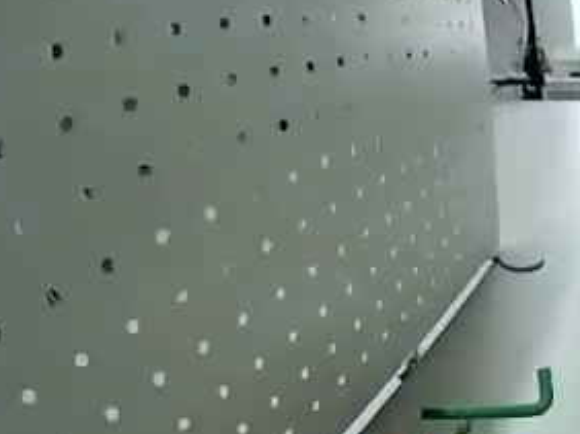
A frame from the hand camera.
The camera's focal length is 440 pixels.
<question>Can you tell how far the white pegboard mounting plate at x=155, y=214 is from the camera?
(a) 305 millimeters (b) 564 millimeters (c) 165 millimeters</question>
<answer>(c)</answer>
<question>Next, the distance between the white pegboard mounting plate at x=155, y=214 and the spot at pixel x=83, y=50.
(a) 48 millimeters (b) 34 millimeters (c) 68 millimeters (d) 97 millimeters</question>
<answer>(c)</answer>
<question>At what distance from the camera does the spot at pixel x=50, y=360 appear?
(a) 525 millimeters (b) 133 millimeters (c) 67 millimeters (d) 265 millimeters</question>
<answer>(b)</answer>
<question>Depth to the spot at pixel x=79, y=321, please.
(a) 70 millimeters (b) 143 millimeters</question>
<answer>(b)</answer>
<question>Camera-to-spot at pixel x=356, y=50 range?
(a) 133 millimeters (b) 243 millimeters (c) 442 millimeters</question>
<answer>(b)</answer>
